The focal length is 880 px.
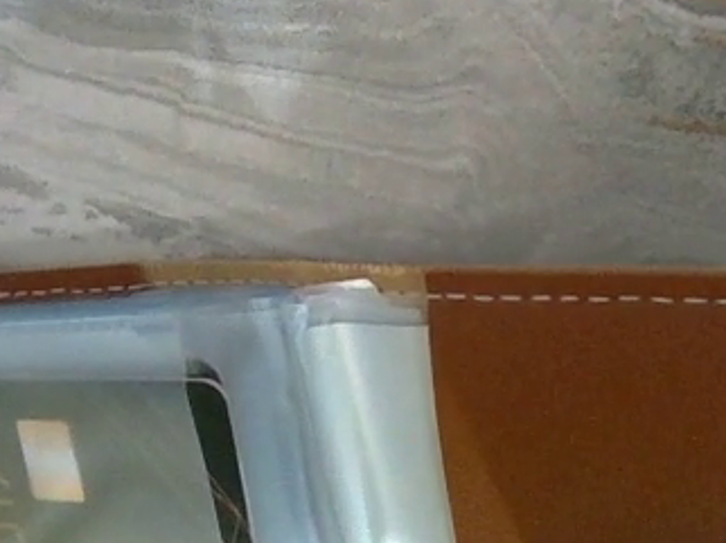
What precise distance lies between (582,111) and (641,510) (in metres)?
0.04

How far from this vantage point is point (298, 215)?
0.355 ft

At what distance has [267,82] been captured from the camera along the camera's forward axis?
0.345 feet

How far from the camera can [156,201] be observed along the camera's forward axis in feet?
0.38

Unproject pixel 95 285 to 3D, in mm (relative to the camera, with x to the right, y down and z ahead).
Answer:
(-34, 2, 119)

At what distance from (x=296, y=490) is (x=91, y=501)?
29 mm

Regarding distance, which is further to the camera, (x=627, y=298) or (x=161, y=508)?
(x=161, y=508)

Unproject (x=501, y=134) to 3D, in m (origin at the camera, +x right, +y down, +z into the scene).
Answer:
(0.015, -0.015, 0.096)

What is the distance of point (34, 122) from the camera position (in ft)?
0.39

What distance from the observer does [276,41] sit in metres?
0.10

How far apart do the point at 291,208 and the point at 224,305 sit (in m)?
0.02

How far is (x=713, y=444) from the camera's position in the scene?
84mm

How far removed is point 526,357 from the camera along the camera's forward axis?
0.09 meters

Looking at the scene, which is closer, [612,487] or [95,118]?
[612,487]

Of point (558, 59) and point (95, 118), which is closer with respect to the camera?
point (558, 59)

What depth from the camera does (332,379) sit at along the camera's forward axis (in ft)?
0.32

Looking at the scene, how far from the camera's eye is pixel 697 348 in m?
0.08

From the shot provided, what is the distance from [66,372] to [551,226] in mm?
59

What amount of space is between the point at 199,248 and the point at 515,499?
2.00 inches

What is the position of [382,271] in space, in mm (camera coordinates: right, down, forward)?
(2, 0, 103)
